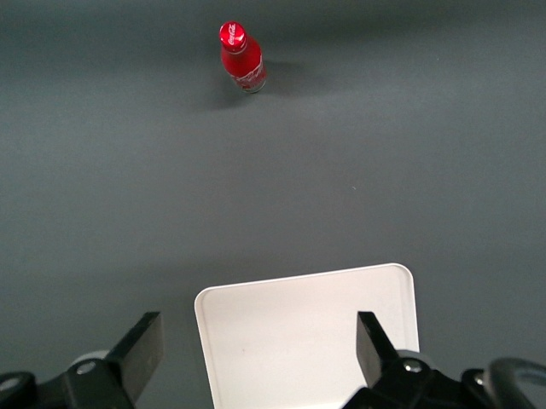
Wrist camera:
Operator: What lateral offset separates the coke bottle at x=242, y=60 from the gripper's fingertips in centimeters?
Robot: Left: 3.3 cm
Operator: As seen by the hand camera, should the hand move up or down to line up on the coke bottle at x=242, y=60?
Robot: Up
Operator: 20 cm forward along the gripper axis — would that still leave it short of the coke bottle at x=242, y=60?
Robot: Yes
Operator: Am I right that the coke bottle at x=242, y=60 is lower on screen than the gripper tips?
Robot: No
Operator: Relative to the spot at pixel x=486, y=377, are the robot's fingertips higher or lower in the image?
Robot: Higher
